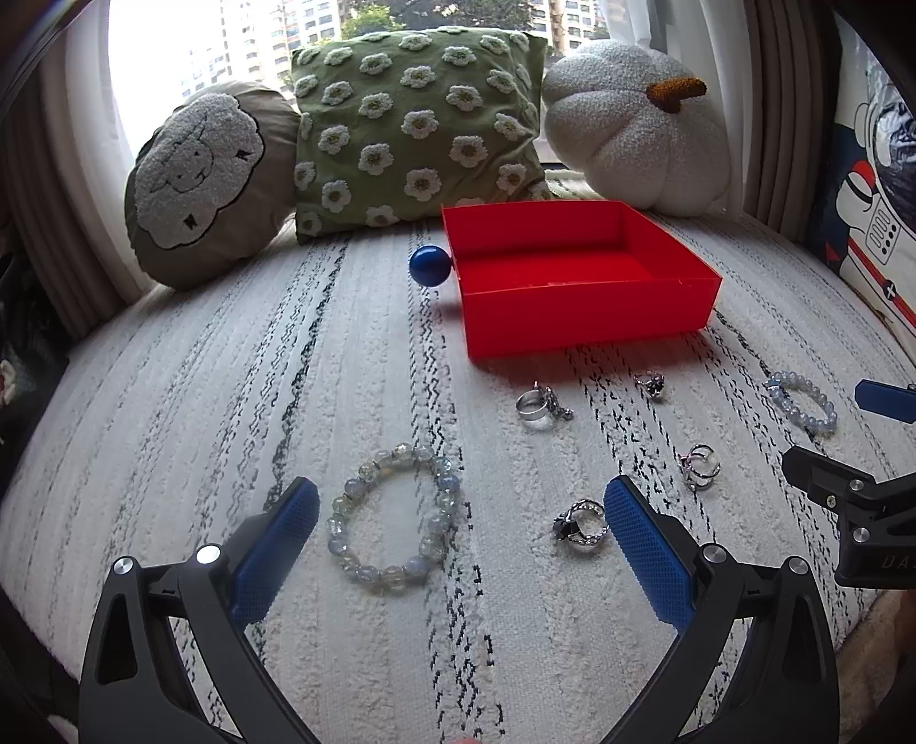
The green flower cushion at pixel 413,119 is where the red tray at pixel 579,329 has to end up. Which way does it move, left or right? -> left
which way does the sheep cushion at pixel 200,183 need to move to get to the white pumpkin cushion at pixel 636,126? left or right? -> right
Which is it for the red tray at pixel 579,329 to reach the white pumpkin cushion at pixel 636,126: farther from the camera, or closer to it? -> farther
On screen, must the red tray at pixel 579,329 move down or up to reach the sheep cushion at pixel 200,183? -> up
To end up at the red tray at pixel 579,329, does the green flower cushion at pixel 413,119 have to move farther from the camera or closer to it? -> closer
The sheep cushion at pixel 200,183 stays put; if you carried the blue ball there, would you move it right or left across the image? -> left
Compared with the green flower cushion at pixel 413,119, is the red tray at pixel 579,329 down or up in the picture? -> down
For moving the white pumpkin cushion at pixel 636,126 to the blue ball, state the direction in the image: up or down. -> down
